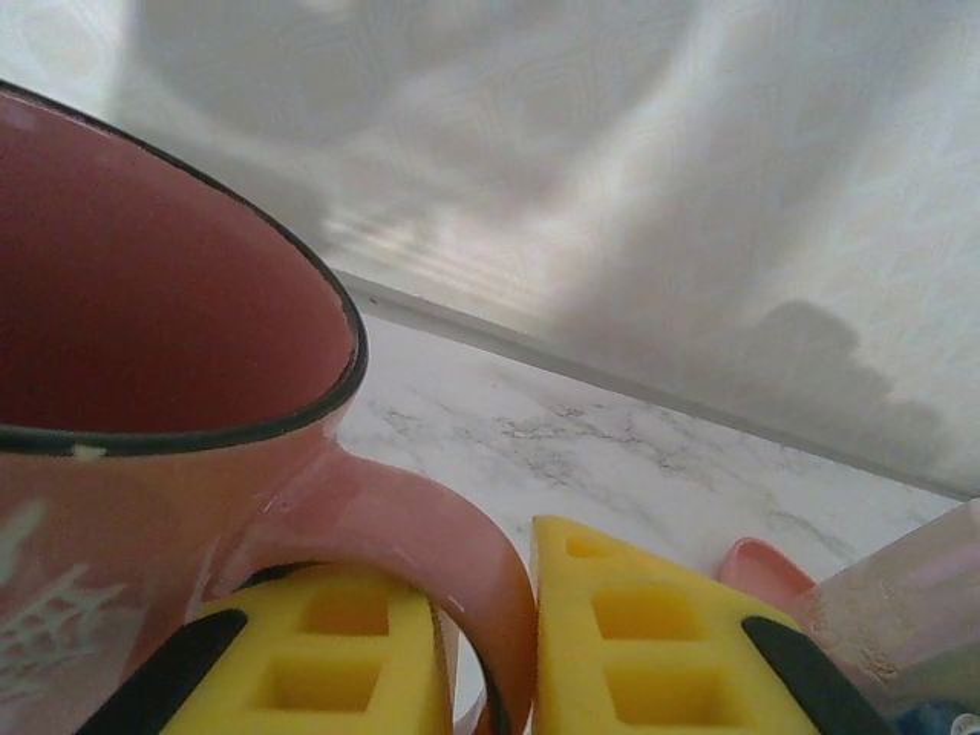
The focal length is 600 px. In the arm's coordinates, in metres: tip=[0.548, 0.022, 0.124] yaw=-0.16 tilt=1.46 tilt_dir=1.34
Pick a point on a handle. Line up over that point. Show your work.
Handle: at (369, 513)
Where the gripper would land: below the picture
Gap right in the picture ≈ -0.025 m
Gap up in the picture ≈ -0.013 m (measured parallel to the ground, though from here the point appears above the landing spot)
Picture right, in the arm's axes = (cos(yaw), sin(yaw)) = (cos(-0.16), sin(-0.16)) = (0.987, -0.159)
Picture up, in the arm's axes = (-sin(yaw), cos(yaw)) = (0.159, 0.987)
Move = gap right × picture right + gap up × picture up = -0.025 × (0.987, -0.159) + (-0.013) × (0.159, 0.987) = (-0.027, -0.009) m
New position = tip + move = (0.548, 0.022) + (-0.027, -0.009) = (0.521, 0.013) m
Length of the move = √((-0.027)² + (-0.009)²) = 0.028 m
Already lined up (within 0.02 m)? 0.028 ≥ 0.02, so no
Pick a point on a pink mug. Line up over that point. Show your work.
Pink mug: at (186, 348)
Where the gripper would land: below the picture
Gap right in the picture ≈ -0.058 m
Gap up in the picture ≈ 0.032 m
Picture right, in the arm's axes = (cos(yaw), sin(yaw)) = (cos(-0.16), sin(-0.16)) = (0.987, -0.159)
Picture up, in the arm's axes = (-sin(yaw), cos(yaw)) = (0.159, 0.987)
Move = gap right × picture right + gap up × picture up = -0.058 × (0.987, -0.159) + 0.032 × (0.159, 0.987) = (-0.052, 0.041) m
New position = tip + move = (0.548, 0.022) + (-0.052, 0.041) = (0.496, 0.063) m
Length of the move = √((-0.052)² + 0.041²) = 0.066 m
Already lined up (within 0.02 m)? 0.066 ≥ 0.02, so no
